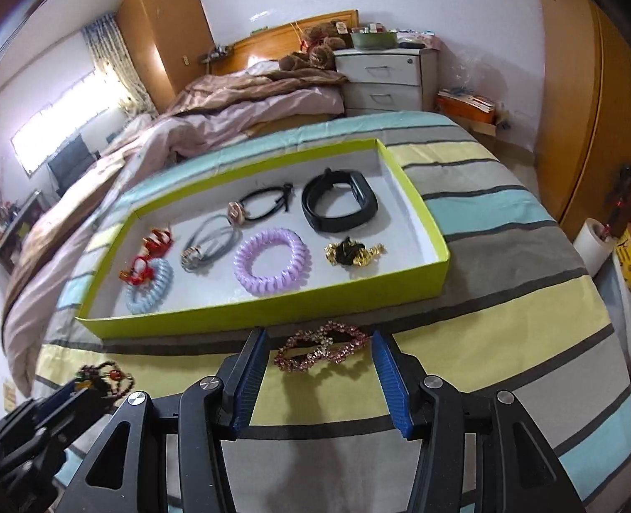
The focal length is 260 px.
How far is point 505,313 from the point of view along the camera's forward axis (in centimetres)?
11.7

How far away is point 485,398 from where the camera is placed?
0.209 feet

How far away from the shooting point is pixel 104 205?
1.617ft

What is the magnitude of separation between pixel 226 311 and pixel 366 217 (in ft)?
0.369

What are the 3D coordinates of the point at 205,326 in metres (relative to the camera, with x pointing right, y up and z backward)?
(-0.066, -0.041, -0.139)

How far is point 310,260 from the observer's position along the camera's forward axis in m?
0.171

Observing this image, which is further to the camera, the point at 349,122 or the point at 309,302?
the point at 349,122

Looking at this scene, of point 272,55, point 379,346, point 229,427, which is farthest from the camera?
point 272,55

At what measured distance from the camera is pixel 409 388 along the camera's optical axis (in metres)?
0.072

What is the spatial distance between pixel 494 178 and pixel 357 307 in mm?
193

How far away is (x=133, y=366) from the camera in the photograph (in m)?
0.142

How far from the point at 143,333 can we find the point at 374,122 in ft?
1.168

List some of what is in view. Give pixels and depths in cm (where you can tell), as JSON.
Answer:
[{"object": "black wristband", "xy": [340, 201], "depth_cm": 20.9}, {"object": "light blue spiral tie", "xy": [150, 292]}, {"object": "tray", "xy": [279, 311], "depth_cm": 12.8}, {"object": "purple spiral tie", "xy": [272, 263]}]

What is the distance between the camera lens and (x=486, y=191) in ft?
0.611

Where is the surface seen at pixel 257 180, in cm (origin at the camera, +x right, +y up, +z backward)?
(-5.6, 7.4, -23.7)

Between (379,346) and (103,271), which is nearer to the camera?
(379,346)

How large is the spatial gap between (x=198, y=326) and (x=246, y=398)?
0.079 meters

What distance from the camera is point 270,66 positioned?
1.306 m
